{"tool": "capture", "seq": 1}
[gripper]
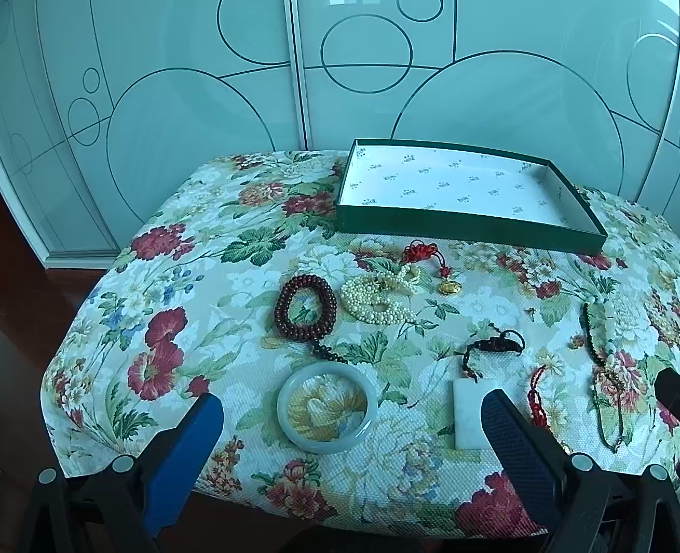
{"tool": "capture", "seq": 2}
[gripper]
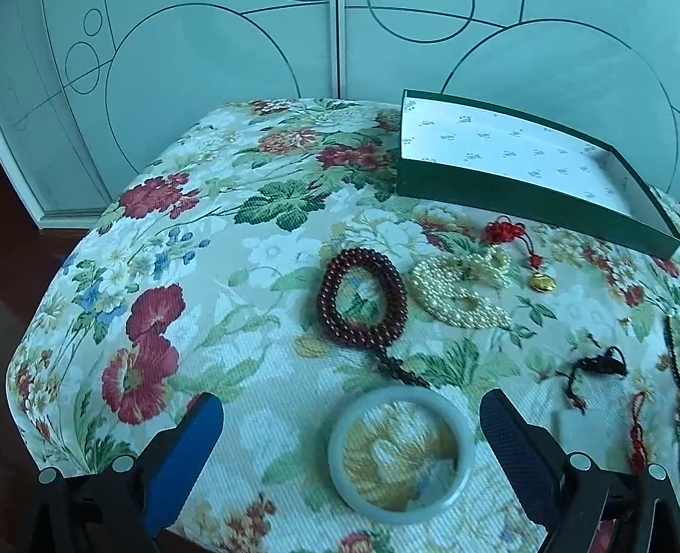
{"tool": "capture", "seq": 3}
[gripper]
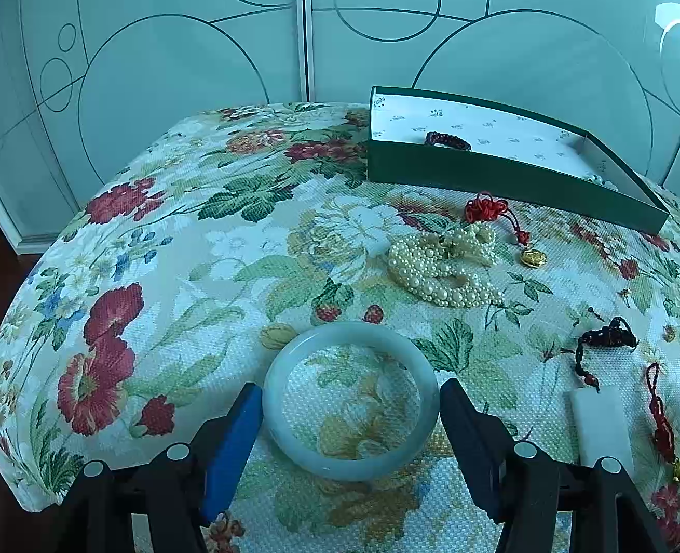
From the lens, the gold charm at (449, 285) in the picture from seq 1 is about 11.0 inches away.
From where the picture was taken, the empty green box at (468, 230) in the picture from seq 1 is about 12.6 inches away.
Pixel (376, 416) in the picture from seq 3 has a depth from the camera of 4.7 inches.
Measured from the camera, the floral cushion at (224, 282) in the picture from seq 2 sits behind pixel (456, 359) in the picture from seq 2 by 1.7 inches.
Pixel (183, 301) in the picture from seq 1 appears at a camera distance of 11.7 inches.
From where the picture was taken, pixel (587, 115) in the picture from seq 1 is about 15.4 inches away.
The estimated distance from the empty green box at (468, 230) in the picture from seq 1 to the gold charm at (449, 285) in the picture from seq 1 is 3.1 inches.
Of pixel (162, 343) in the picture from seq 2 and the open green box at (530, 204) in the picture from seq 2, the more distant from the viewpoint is the open green box at (530, 204) in the picture from seq 2.
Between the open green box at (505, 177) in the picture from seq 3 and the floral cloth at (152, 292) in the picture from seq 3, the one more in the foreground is the floral cloth.
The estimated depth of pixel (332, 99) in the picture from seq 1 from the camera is 19.9 inches.
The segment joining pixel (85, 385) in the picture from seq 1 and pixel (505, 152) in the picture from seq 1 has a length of 25.2 inches.
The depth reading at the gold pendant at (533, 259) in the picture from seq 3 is 7.0 inches.
